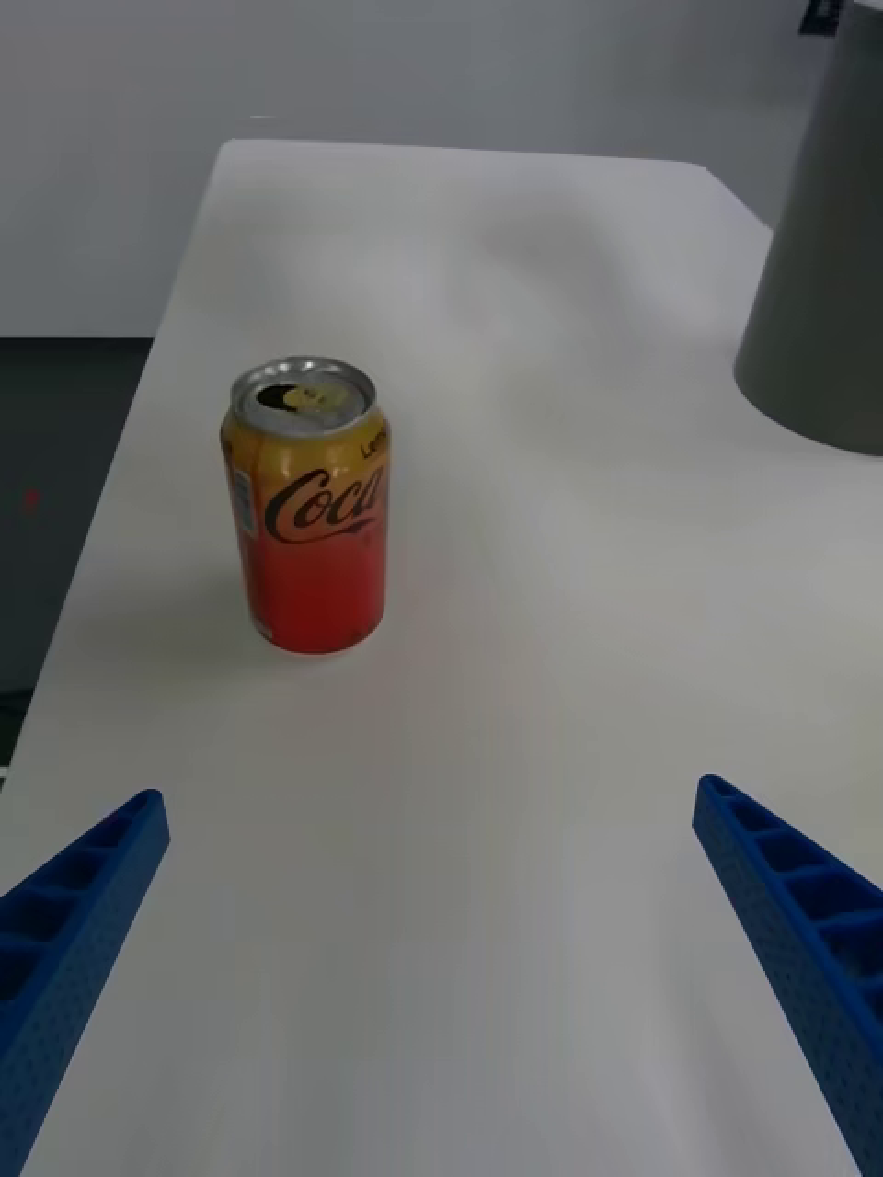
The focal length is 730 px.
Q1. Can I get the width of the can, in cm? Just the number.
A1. 6.1

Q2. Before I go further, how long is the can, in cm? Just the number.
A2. 12.9

